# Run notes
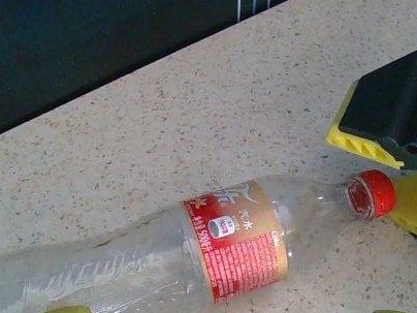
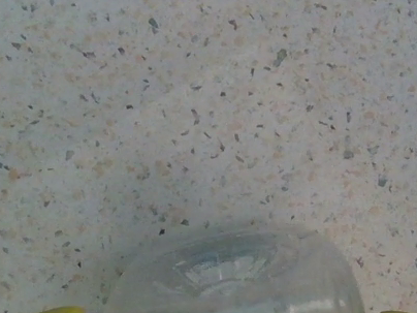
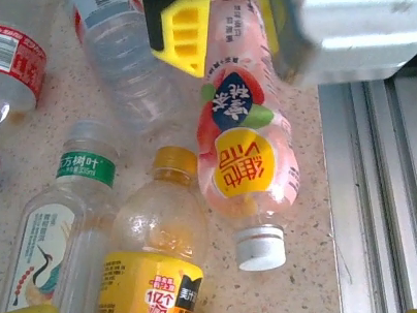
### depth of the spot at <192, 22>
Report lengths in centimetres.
17.4 centimeters

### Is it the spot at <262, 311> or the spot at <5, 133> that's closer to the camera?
the spot at <262, 311>

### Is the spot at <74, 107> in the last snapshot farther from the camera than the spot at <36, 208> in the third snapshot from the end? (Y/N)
Y

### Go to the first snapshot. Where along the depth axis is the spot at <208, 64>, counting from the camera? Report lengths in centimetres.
36.0 centimeters

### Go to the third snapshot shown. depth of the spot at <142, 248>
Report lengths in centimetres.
24.4 centimeters

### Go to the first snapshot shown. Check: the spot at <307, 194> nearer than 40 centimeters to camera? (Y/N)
Y

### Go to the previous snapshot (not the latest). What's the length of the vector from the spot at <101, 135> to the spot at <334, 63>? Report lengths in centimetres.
8.9 centimeters

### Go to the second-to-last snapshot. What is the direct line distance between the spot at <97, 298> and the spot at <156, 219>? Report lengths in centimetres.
3.2 centimeters

